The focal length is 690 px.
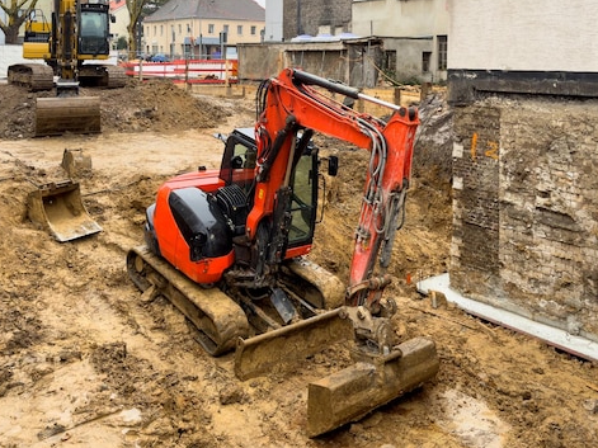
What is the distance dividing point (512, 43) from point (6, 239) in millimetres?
7942

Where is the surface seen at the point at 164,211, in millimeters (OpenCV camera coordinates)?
(-1726, -165, 8985)

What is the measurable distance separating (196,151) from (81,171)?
3.41m

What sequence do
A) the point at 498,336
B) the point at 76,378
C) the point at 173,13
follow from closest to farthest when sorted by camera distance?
the point at 76,378
the point at 498,336
the point at 173,13

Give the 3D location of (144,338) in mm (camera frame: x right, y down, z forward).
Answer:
(-1893, 1399, 8611)

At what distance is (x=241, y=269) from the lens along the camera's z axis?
27.9ft

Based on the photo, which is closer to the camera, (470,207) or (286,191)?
(286,191)

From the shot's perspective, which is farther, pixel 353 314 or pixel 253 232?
pixel 253 232

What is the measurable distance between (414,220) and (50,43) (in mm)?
14766

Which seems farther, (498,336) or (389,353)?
(498,336)

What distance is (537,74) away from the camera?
29.3 feet

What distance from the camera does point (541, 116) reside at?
29.4 ft

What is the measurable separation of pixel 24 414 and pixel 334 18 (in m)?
34.9

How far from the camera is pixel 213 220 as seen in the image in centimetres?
841

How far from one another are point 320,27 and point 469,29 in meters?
30.2

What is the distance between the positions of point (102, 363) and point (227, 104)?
1736cm

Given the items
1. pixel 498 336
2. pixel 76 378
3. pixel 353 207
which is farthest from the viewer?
pixel 353 207

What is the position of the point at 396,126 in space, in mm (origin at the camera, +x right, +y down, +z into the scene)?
(891, -891, 6232)

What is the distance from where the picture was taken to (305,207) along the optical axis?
8553 millimetres

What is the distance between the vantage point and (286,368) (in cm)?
775

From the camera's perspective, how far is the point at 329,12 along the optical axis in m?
39.2

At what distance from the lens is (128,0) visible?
41.0 metres

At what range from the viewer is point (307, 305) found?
8.66 m
